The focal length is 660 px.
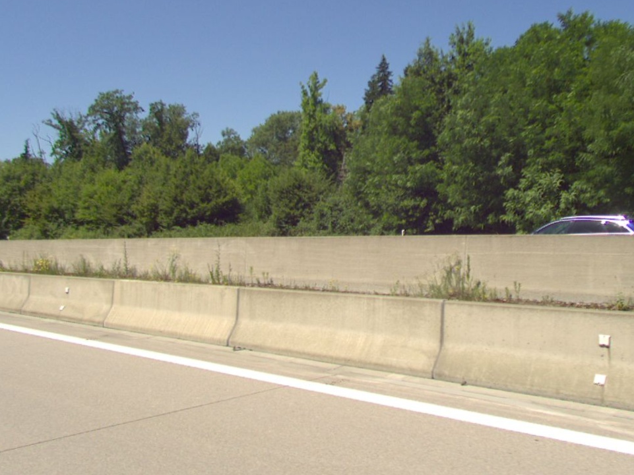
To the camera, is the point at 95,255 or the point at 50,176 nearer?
the point at 95,255

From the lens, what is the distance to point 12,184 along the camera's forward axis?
252ft

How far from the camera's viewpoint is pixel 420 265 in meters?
10.2

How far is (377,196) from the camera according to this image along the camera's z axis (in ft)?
133

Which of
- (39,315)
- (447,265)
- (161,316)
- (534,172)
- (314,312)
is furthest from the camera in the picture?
(534,172)

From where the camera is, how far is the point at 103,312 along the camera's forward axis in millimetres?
12082

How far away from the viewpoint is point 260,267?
1276 centimetres

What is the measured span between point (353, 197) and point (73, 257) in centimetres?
2786

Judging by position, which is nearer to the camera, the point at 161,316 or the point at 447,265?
the point at 447,265

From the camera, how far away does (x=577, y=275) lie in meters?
8.51

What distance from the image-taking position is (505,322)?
264 inches

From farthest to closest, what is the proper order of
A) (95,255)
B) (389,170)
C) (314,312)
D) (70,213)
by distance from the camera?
1. (70,213)
2. (389,170)
3. (95,255)
4. (314,312)

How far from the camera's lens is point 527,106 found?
3141 cm

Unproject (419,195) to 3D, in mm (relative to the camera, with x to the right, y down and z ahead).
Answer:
(5866, -2296, 37201)

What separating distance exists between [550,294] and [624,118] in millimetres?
21593

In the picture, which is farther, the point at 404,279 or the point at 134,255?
the point at 134,255

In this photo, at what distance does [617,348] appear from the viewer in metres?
5.99

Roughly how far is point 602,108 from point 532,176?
9102 millimetres

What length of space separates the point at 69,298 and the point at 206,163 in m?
43.2

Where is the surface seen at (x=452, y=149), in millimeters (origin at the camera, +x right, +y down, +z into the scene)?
(7188, -4551, 34662)

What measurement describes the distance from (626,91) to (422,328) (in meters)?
25.0

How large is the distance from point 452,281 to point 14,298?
1026cm

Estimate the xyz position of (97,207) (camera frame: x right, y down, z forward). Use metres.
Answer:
(-19.80, -2.68, 60.12)
